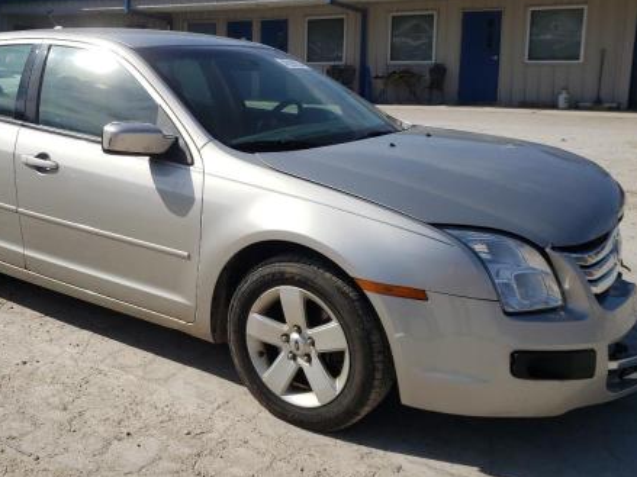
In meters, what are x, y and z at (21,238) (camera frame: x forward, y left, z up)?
(3.88, 1.60, 0.00)

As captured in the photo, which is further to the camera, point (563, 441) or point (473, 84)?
point (473, 84)

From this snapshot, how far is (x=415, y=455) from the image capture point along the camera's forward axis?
9.67 ft

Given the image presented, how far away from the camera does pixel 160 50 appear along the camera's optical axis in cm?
370

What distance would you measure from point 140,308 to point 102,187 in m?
0.60

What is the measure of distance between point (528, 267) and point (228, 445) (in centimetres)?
134

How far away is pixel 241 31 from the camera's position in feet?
73.1

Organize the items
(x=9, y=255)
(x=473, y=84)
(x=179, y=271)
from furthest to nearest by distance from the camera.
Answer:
1. (x=473, y=84)
2. (x=9, y=255)
3. (x=179, y=271)

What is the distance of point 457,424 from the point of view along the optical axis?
3.21 meters

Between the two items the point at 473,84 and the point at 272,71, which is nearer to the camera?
the point at 272,71

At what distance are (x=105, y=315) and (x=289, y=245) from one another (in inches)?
68.5

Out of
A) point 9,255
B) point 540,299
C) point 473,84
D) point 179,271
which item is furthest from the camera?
point 473,84

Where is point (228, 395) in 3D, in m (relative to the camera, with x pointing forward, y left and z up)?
(3.37, 0.41, -0.71)

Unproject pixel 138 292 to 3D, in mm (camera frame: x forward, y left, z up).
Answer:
(3457, 851, -254)

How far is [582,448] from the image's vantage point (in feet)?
9.98

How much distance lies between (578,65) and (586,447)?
16.1 metres

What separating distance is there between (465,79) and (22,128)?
16472 mm

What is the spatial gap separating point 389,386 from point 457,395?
26 cm

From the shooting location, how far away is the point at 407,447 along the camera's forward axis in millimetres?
3006

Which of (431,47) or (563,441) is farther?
(431,47)

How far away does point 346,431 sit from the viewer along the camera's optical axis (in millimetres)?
3060

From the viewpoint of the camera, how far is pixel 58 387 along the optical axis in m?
3.36

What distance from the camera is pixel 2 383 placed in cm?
337
